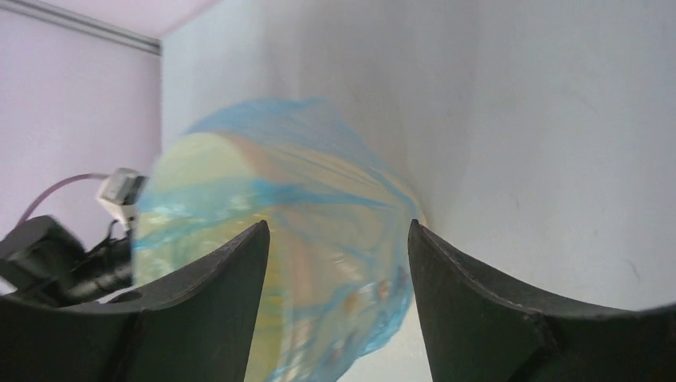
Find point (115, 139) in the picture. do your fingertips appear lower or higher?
lower

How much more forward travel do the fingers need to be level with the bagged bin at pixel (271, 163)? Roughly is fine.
9 cm

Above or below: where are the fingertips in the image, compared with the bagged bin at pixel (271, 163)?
below

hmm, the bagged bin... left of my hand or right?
left

